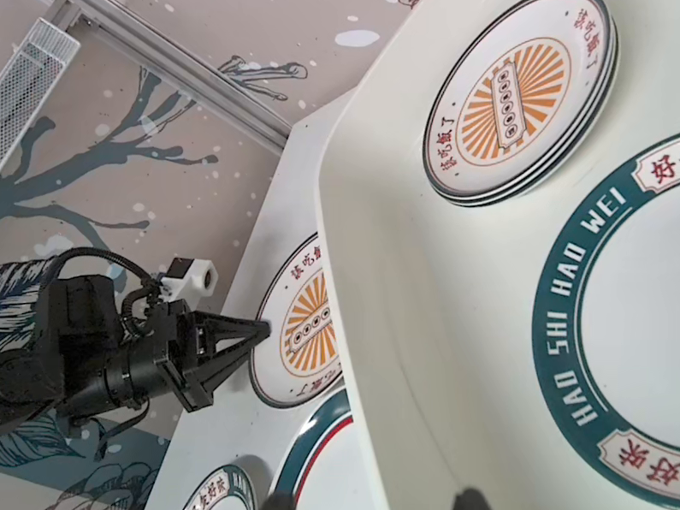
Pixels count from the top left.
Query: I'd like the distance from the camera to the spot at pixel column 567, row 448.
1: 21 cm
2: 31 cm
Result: 2
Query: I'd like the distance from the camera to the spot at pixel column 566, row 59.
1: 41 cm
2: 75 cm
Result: 1
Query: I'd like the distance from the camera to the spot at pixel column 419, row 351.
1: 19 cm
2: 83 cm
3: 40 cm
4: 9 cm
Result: 3
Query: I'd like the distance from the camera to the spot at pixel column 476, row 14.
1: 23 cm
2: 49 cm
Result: 2
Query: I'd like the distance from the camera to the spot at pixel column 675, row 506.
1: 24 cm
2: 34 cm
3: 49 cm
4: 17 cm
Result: 1
